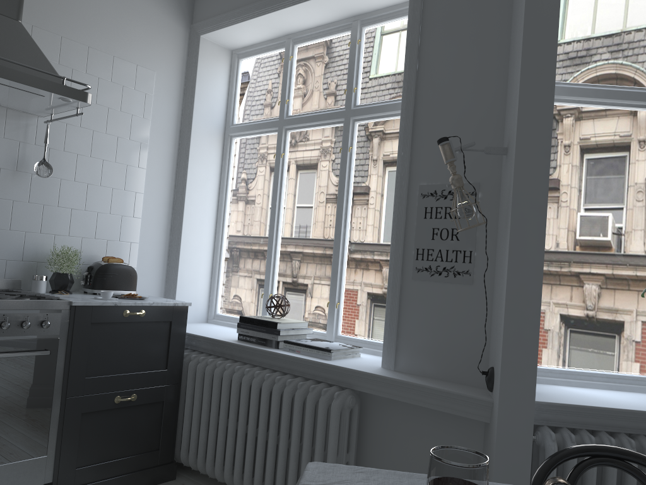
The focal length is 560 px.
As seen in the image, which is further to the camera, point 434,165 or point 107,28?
point 107,28

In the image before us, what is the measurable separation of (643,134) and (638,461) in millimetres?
1912

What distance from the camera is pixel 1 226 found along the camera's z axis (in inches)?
121

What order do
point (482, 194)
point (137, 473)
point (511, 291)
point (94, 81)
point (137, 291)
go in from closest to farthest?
point (511, 291) < point (482, 194) < point (137, 473) < point (94, 81) < point (137, 291)

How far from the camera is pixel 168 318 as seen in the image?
126 inches

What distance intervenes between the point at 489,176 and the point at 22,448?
2.49 meters

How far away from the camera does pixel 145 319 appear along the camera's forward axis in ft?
10.1

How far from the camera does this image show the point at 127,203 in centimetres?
366

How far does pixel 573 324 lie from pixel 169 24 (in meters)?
3.19

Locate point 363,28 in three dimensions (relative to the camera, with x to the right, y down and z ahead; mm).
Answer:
(247, -1318, 3452)

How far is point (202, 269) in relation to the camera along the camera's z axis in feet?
13.3

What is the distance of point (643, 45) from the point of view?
9.11ft

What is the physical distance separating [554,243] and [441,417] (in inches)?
39.9

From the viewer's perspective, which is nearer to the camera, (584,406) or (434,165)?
(584,406)

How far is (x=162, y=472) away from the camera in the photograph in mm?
3196

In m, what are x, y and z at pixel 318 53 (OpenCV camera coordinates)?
(-0.03, -1.24, 3.69)

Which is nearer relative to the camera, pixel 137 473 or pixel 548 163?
pixel 548 163

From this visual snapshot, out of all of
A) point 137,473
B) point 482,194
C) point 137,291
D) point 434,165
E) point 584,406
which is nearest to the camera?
point 584,406

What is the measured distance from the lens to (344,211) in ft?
11.2

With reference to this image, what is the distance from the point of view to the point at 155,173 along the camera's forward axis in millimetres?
3821

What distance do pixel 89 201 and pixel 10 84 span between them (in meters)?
0.96

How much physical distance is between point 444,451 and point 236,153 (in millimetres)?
3553

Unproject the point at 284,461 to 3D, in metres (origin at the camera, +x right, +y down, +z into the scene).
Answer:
(-0.19, 1.10, 2.80)
